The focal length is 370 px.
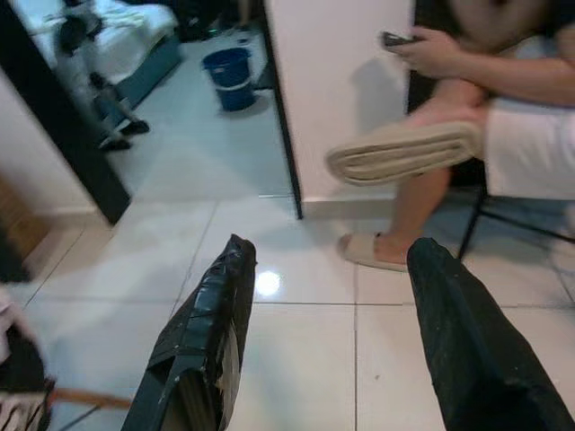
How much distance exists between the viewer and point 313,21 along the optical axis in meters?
0.828

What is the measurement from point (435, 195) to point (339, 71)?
37.9cm

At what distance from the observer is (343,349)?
35.13 inches

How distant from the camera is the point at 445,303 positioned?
0.253 feet

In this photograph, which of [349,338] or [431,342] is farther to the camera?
[349,338]

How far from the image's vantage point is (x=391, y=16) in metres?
0.806

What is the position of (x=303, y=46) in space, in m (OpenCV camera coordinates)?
(0.029, -0.397, 0.861)

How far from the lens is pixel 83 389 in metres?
0.865

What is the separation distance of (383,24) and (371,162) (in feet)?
1.254

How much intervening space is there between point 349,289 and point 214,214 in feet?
1.826

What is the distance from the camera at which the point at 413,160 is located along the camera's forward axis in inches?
25.23

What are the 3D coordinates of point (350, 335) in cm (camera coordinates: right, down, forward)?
(15.1, 30.5, 91.5)

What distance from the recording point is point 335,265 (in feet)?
3.516

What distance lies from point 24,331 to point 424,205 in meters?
0.815

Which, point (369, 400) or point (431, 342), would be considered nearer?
point (431, 342)

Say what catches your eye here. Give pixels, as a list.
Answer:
- blue bucket (225,73)

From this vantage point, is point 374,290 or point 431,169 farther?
point 374,290

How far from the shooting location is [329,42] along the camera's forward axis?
2.795 ft
